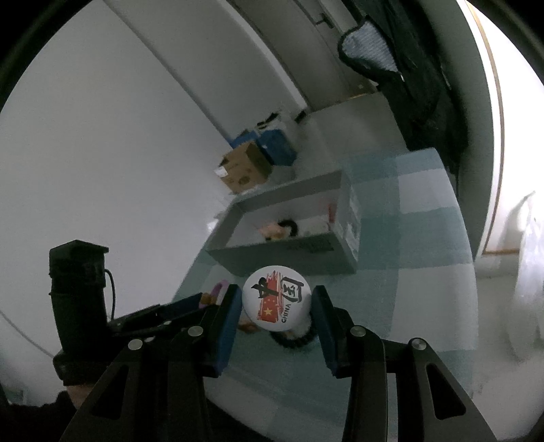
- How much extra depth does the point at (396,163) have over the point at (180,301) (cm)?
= 6.4
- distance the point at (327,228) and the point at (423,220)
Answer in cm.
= 11.6
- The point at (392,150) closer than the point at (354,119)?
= Yes
